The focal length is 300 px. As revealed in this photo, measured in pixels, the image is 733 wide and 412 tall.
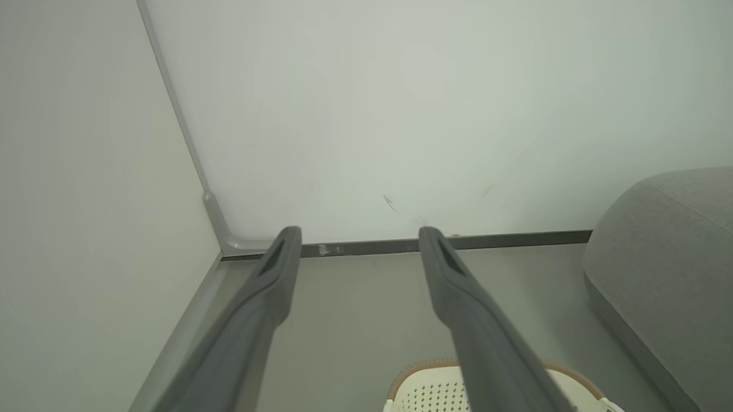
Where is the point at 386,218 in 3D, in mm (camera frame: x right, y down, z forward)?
(62, 37, 895)

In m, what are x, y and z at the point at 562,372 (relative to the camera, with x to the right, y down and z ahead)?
(0.291, 0.248, 0.419)

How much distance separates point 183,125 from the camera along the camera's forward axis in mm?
754

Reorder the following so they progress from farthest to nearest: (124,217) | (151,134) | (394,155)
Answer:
(394,155) → (151,134) → (124,217)

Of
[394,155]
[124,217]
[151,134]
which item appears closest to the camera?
[124,217]

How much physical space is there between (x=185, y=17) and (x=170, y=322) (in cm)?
67.8

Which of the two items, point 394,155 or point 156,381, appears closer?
point 156,381

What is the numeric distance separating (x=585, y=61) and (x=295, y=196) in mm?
800

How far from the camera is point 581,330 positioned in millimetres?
661

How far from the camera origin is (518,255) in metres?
0.897

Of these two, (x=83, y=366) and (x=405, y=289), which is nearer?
(x=83, y=366)

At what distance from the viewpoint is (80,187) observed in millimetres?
453

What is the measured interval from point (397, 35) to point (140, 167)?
614 mm

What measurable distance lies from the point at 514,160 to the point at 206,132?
0.821 m

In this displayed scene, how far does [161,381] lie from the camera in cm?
56.8

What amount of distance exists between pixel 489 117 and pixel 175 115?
30.93 inches

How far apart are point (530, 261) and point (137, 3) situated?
3.899 ft

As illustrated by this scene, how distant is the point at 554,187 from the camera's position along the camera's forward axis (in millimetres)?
835

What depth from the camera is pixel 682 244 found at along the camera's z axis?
1.436ft

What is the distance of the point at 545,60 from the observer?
2.211ft

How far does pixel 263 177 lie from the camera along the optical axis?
2.729 feet

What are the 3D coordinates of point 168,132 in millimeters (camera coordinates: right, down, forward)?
(-472, -175, 697)

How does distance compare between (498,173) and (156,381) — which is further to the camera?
(498,173)
